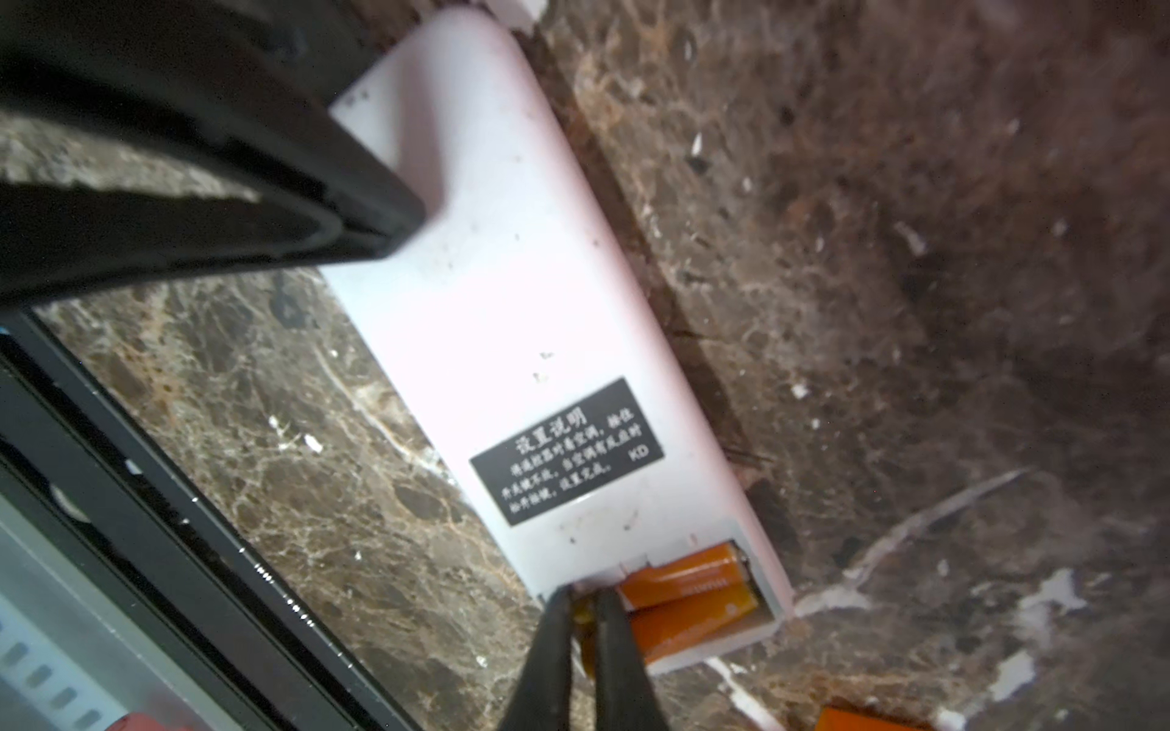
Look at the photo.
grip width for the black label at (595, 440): 16mm
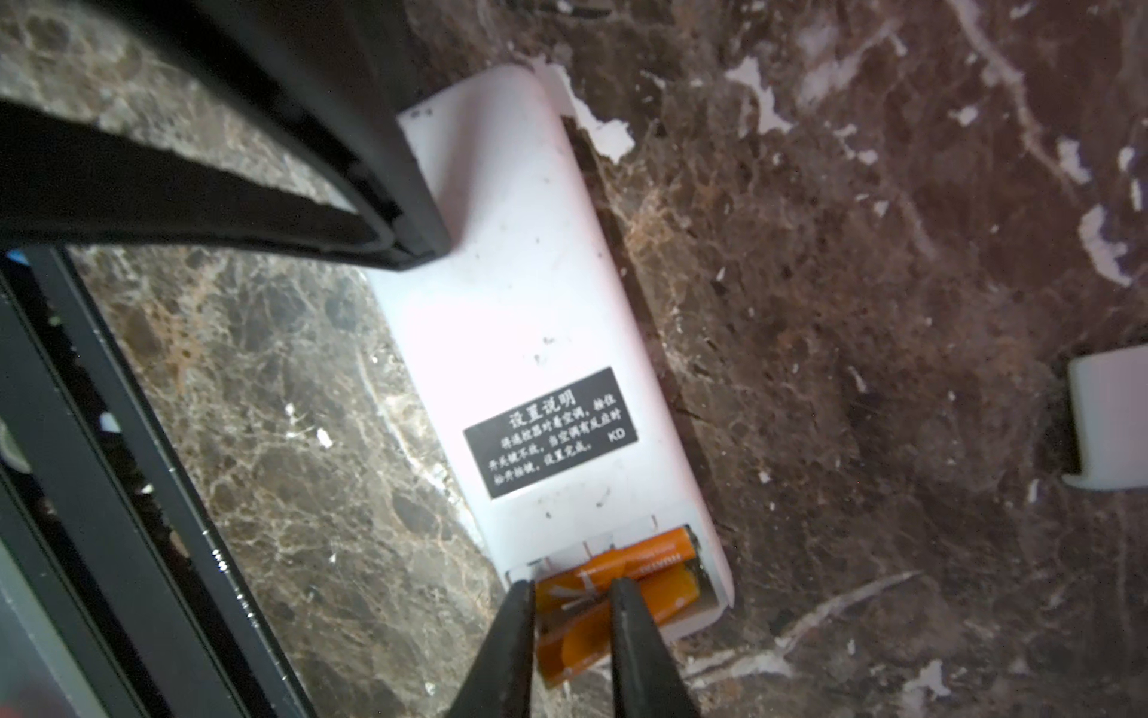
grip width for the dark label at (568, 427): 17mm
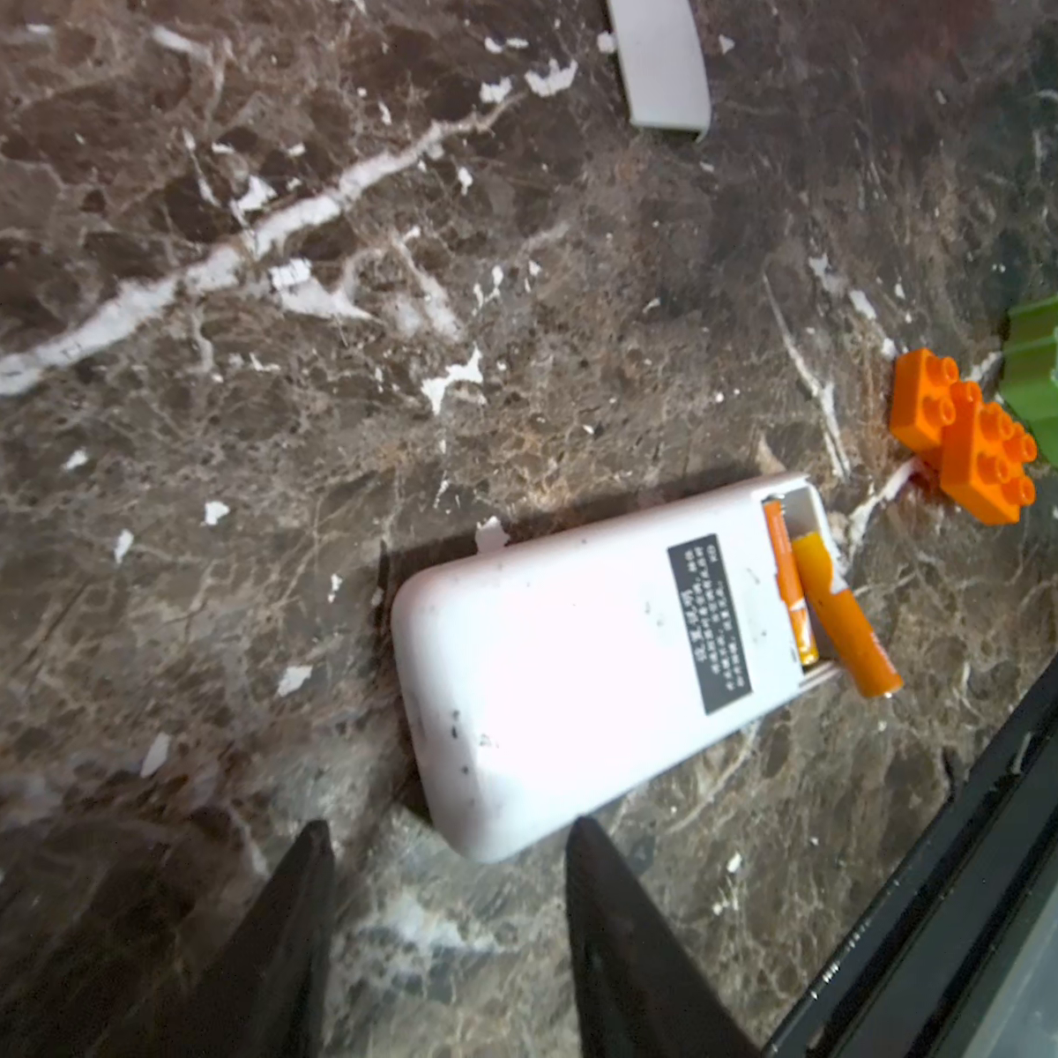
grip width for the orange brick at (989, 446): 32mm
